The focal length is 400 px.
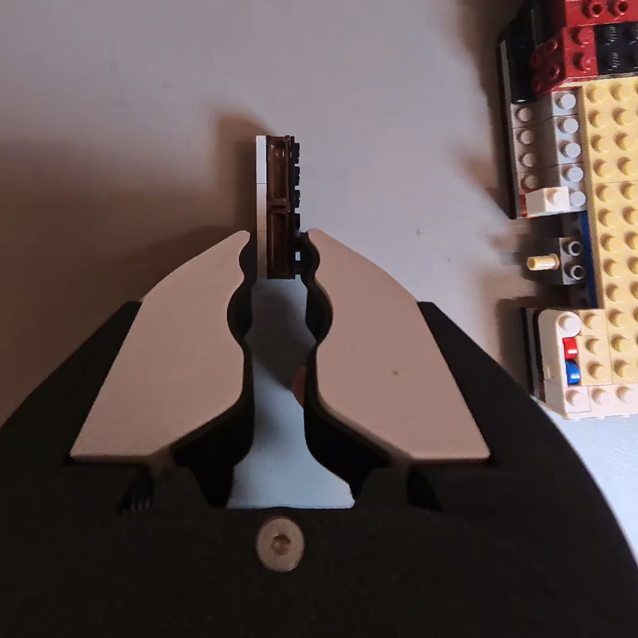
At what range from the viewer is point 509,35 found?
136mm

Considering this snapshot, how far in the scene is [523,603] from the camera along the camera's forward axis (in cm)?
5.2

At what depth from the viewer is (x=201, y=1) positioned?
131 mm

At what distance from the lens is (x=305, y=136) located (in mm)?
142

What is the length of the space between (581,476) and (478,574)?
2.6 cm

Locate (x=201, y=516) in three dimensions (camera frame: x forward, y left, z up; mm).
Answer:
(55, 16, -25)

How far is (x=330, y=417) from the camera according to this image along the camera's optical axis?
0.239 ft

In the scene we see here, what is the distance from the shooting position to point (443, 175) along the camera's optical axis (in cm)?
14.9

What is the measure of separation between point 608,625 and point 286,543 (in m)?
0.038

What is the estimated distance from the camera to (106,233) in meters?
0.140

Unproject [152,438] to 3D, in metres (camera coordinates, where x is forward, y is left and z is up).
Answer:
(0.067, 0.028, -0.019)

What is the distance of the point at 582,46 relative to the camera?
0.398 ft

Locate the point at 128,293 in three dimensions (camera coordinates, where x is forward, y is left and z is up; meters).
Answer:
(0.143, 0.072, 0.011)

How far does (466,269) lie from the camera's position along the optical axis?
154 millimetres
